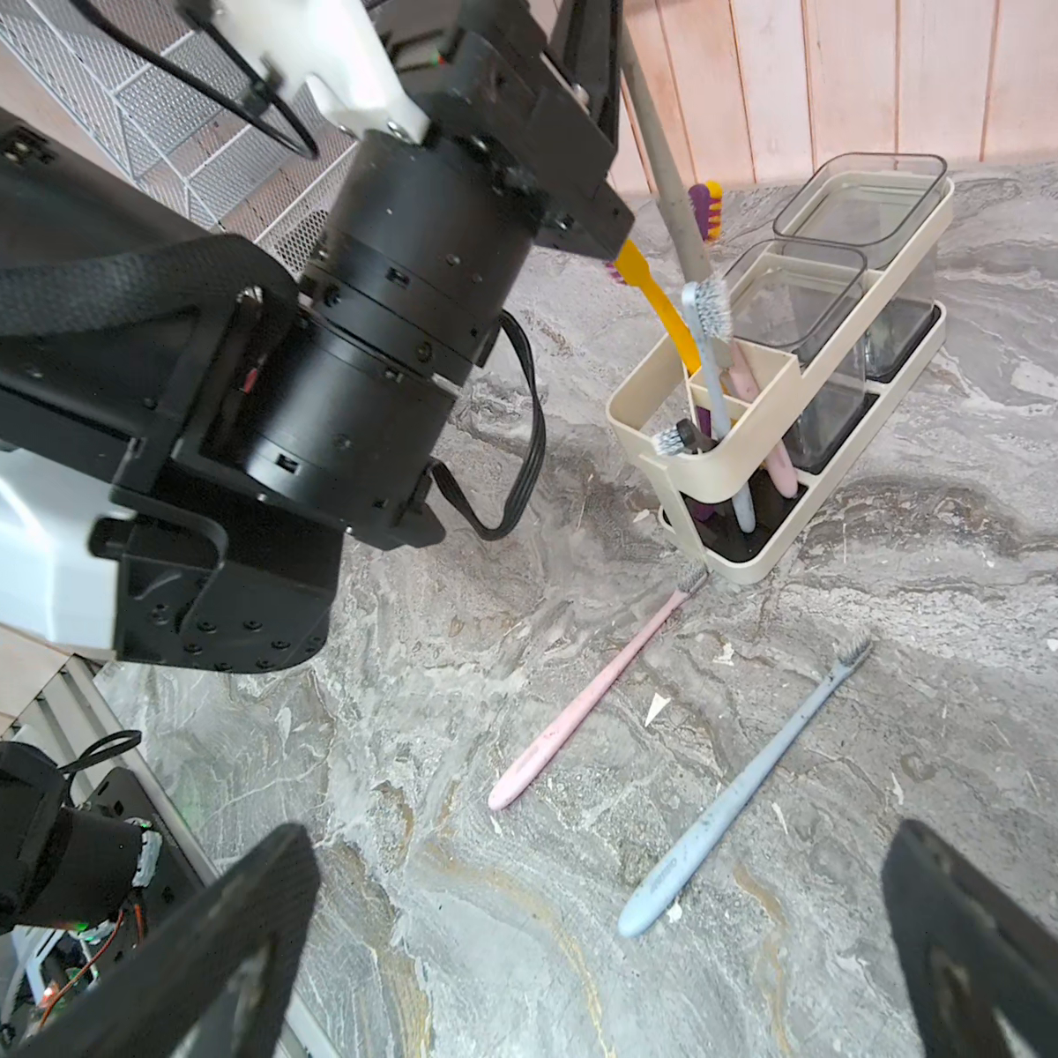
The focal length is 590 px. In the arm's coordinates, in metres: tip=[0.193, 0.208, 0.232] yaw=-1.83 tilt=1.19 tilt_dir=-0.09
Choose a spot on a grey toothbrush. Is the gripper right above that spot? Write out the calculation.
Grey toothbrush: pixel (718, 393)
Going straight down, the gripper lands at: (814, 979)
Gap right in the picture ~ 0.018 m, after correcting for the viewing angle (in raw pixels, the point is left of the landing spot)
Gap up in the picture ~ 0.213 m
Picture right, in the arm's axes = (cos(yaw), sin(yaw)) = (cos(-1.83), sin(-1.83)) = (-0.256, -0.967)
Picture up, in the arm's axes = (-sin(yaw), cos(yaw)) = (0.967, -0.256)
Move = gap right * picture right + gap up * picture up = 0.018 * (-0.256, -0.967) + 0.213 * (0.967, -0.256) = (0.201, -0.072) m
Target = tip + move = (0.193, 0.208) + (0.201, -0.072) = (0.394, 0.136) m
Distance to move = sqrt(0.201**2 + (-0.072)**2) = 0.214 m
Lined up (within 0.02 m)? 0.214 >= 0.02, so no
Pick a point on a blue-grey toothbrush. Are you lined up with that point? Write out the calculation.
Blue-grey toothbrush: pixel (752, 777)
Going straight down, the gripper lands at: (814, 979)
Gap right in the picture ~ -0.012 m
Gap up in the picture ~ 0.077 m
Picture right, in the arm's axes = (cos(yaw), sin(yaw)) = (cos(-1.83), sin(-1.83)) = (-0.256, -0.967)
Picture up, in the arm's axes = (-sin(yaw), cos(yaw)) = (0.967, -0.256)
Move = gap right * picture right + gap up * picture up = -0.012 * (-0.256, -0.967) + 0.077 * (0.967, -0.256) = (0.078, -0.008) m
Target = tip + move = (0.193, 0.208) + (0.078, -0.008) = (0.271, 0.200) m
Distance to move = sqrt(0.078**2 + (-0.008)**2) = 0.078 m
Lined up (within 0.02 m)? 0.078 >= 0.02, so no
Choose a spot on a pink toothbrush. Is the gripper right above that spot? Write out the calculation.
Pink toothbrush: pixel (586, 698)
Going straight down, the gripper lands at: (814, 979)
Gap right in the picture ~ -0.105 m
Gap up in the picture ~ 0.131 m
Picture right, in the arm's axes = (cos(yaw), sin(yaw)) = (cos(-1.83), sin(-1.83)) = (-0.256, -0.967)
Picture up, in the arm's axes = (-sin(yaw), cos(yaw)) = (0.967, -0.256)
Move = gap right * picture right + gap up * picture up = -0.105 * (-0.256, -0.967) + 0.131 * (0.967, -0.256) = (0.154, 0.068) m
Target = tip + move = (0.193, 0.208) + (0.154, 0.068) = (0.347, 0.276) m
Distance to move = sqrt(0.154**2 + 0.068**2) = 0.168 m
Lined up (within 0.02 m)? 0.168 >= 0.02, so no
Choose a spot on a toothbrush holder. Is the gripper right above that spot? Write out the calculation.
Toothbrush holder: pixel (711, 468)
Going straight down, the gripper lands at: (814, 979)
Gap right in the picture ~ 0.006 m, after correcting for the viewing angle (in raw pixels, the point is left of the landing spot)
Gap up in the picture ~ 0.183 m
Picture right, in the arm's axes = (cos(yaw), sin(yaw)) = (cos(-1.83), sin(-1.83)) = (-0.256, -0.967)
Picture up, in the arm's axes = (-sin(yaw), cos(yaw)) = (0.967, -0.256)
Move = gap right * picture right + gap up * picture up = 0.006 * (-0.256, -0.967) + 0.183 * (0.967, -0.256) = (0.175, -0.053) m
Target = tip + move = (0.193, 0.208) + (0.175, -0.053) = (0.368, 0.155) m
Distance to move = sqrt(0.175**2 + (-0.053)**2) = 0.183 m
Lined up (within 0.02 m)? 0.183 >= 0.02, so no
